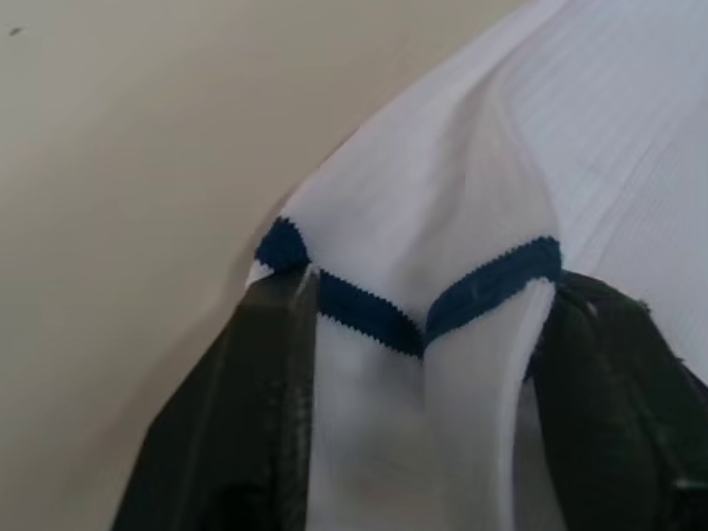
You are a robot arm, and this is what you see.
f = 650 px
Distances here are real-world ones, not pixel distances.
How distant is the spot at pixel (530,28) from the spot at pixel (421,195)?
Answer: 5.2 centimeters
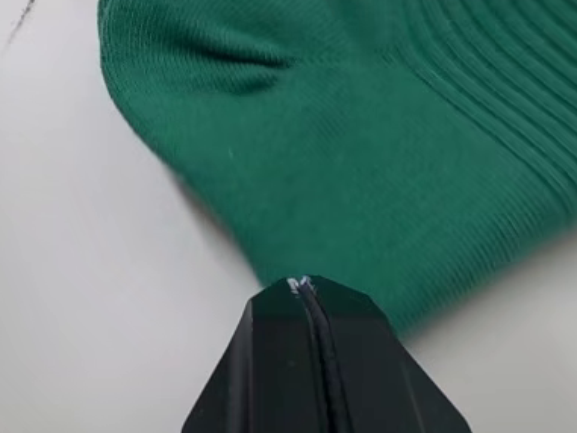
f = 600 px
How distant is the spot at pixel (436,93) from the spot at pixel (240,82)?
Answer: 4.4 centimeters
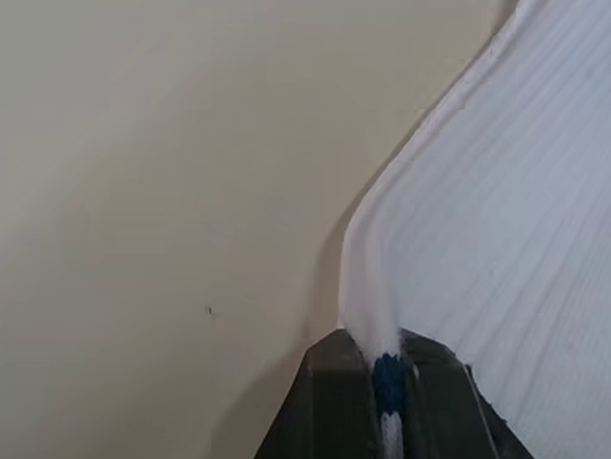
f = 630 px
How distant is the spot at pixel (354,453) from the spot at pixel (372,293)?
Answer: 3.7 centimeters
